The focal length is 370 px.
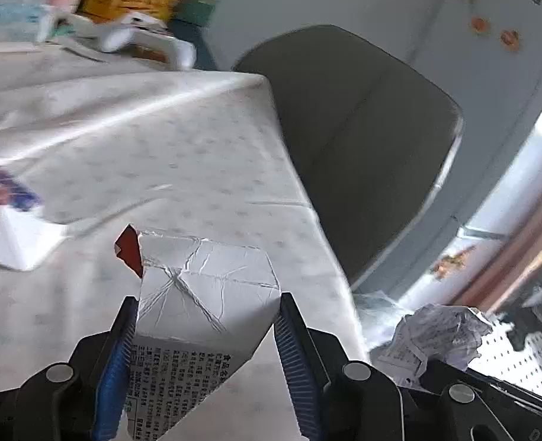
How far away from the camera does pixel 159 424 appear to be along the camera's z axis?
0.110 metres

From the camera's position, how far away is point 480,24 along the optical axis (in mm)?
869

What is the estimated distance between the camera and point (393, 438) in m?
0.060

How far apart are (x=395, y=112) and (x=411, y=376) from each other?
0.510m

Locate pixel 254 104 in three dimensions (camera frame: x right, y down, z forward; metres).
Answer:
(-0.021, -0.173, 0.525)

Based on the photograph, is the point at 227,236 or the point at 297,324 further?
the point at 227,236

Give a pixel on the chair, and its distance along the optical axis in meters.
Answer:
(372, 141), 0.609 meters

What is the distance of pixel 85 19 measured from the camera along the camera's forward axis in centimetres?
49.4

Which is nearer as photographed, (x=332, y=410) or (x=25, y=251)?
(x=332, y=410)

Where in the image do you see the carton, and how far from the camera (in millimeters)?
(201, 302), 108 millimeters

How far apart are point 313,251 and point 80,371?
268 mm

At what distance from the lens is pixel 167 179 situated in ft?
1.022

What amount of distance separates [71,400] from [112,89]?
1.215 feet

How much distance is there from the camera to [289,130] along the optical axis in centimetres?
68.9

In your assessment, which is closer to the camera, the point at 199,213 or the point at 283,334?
the point at 283,334

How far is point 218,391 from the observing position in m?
0.192

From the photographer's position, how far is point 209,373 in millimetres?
106

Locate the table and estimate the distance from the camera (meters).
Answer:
(147, 141), 0.341 meters

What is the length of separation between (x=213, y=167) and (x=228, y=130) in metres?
0.096

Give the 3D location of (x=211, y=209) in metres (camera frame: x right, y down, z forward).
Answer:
(-0.051, -0.009, 0.308)
